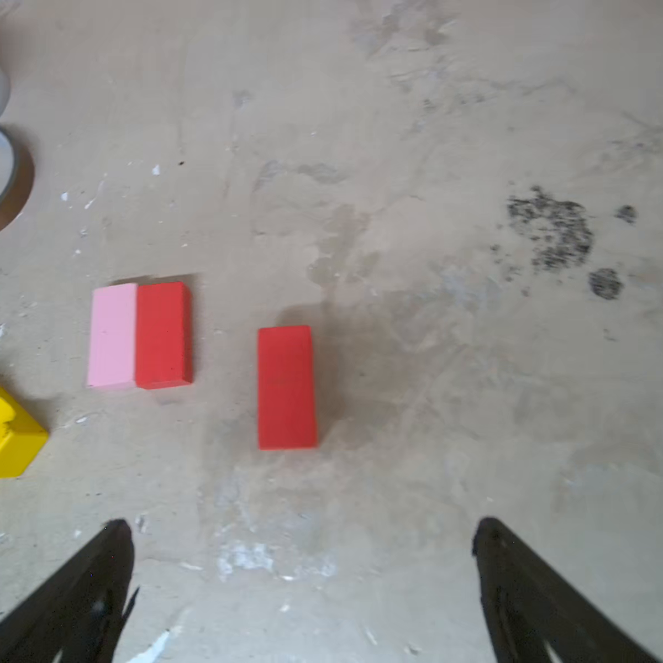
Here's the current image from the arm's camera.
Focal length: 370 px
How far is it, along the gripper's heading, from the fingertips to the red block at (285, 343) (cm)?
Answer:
The red block at (285, 343) is 11.5 centimeters ahead.
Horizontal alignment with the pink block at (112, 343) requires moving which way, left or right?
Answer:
I'd say left.
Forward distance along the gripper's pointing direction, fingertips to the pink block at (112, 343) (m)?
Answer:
Looks like 0.139 meters.
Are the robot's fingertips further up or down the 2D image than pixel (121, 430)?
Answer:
The robot's fingertips are further down in the 2D image.
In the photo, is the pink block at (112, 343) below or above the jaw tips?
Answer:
In the photo, the pink block at (112, 343) is above the jaw tips.
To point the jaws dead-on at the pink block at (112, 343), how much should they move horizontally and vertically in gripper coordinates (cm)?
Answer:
Shift 11.2 centimeters to the left and 2.2 centimeters down.
